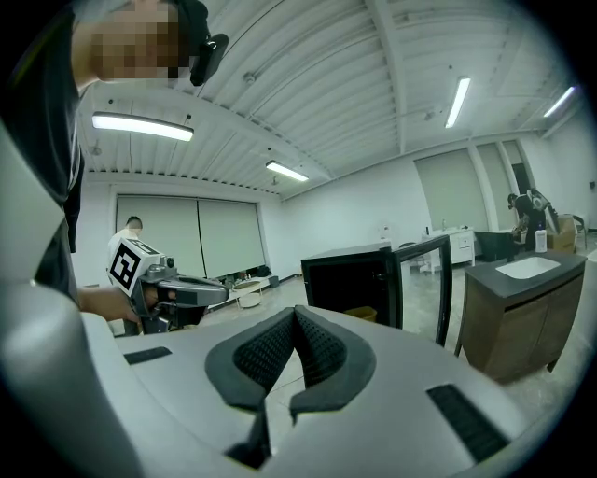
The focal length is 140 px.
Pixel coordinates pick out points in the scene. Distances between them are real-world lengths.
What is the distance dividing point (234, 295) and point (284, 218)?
2875 mm

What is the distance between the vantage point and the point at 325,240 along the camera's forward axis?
154.55 inches

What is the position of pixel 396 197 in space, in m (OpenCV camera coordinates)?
(2.266, -0.910, 2.828)

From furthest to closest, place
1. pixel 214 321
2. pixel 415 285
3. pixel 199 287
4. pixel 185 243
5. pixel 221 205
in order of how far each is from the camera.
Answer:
1. pixel 221 205
2. pixel 185 243
3. pixel 214 321
4. pixel 415 285
5. pixel 199 287

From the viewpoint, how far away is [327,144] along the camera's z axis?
8.088 feet

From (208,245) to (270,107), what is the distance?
3010 mm

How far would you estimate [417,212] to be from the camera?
2.589 meters

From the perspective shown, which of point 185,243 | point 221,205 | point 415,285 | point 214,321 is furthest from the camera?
point 221,205

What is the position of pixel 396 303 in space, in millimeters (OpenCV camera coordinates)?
(309, 213, 369)

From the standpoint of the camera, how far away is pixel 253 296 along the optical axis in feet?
9.299

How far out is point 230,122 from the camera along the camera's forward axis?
54.44 inches

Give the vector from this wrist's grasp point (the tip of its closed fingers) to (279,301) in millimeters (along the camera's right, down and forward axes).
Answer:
(-413, 1323, 2738)

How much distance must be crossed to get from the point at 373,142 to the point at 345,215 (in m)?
1.847

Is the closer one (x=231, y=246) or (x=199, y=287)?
(x=199, y=287)

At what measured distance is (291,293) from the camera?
3214 mm

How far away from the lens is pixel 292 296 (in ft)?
9.826

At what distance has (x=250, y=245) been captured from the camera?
392.2 cm

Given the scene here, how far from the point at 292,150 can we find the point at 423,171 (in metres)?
3.004

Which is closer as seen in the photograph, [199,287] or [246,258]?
[199,287]

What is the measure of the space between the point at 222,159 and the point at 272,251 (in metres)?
2.873

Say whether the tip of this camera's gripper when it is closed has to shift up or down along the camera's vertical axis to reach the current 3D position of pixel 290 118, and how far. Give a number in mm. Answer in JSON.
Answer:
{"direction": "up", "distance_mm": 1784}

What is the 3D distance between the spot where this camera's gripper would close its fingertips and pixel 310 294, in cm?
56.5

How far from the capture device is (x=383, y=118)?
5.719 ft

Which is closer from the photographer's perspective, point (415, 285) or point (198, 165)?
point (415, 285)

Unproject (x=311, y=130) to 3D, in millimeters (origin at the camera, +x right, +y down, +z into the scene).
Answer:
(200, -1772, 2019)

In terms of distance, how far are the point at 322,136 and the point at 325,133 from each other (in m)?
0.087

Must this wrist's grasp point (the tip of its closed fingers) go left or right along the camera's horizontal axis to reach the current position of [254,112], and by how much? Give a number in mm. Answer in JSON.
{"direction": "left", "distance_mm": 583}
